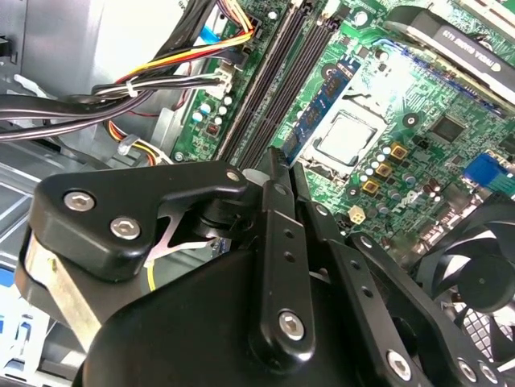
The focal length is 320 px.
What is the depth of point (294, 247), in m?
0.090
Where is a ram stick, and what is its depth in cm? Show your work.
Location: (322, 105)
Edges: (310, 102), (326, 113)
Size in the image = √((326 − 310)² + (113 − 102)²) = 19 px
Physical size ≈ 1.5 cm
Depth = focal length × physical size / size in the image = 320 × 1.5 / 19 = 25.3 cm
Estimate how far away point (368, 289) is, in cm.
8.8
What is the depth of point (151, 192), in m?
0.089
